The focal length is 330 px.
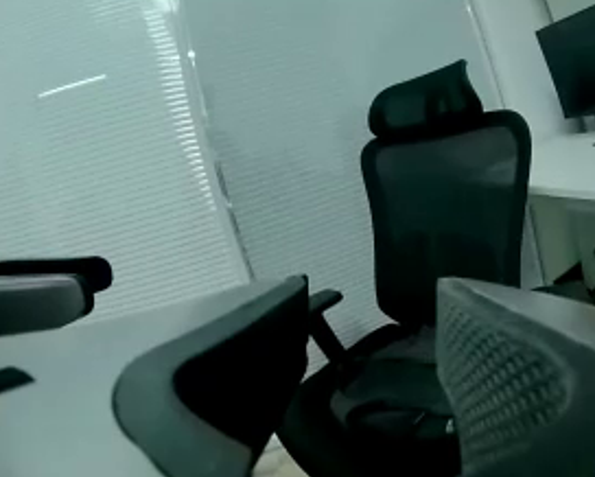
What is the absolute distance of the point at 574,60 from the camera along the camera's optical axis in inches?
31.70

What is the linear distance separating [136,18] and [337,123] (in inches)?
32.01

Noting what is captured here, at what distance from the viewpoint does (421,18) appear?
1.06 metres

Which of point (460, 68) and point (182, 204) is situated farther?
point (182, 204)

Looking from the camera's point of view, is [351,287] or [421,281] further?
[351,287]

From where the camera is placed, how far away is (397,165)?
93.0 cm

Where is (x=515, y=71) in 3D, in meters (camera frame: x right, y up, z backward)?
(0.968, 0.687, -1.137)

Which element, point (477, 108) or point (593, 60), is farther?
point (593, 60)

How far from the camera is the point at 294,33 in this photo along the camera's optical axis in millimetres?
1022

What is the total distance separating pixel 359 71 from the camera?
1.08 metres

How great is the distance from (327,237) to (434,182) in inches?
18.23

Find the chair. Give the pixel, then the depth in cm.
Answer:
(442, 187), 81.1 cm

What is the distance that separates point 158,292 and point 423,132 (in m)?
0.99

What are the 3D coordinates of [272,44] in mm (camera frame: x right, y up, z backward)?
(-109, 655, -1023)

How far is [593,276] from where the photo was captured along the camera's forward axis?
4.331ft

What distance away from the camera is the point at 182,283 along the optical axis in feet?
3.81

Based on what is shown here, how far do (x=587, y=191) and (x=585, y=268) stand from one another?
3.477 feet

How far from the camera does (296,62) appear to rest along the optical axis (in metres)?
1.05
